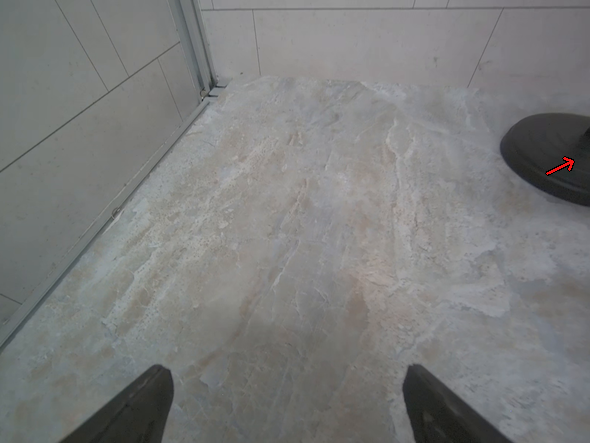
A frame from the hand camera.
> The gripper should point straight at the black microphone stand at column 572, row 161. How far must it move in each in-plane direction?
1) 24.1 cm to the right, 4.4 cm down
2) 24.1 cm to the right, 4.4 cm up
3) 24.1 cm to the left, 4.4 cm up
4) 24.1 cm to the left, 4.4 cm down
2
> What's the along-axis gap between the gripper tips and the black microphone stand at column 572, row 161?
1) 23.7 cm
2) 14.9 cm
2
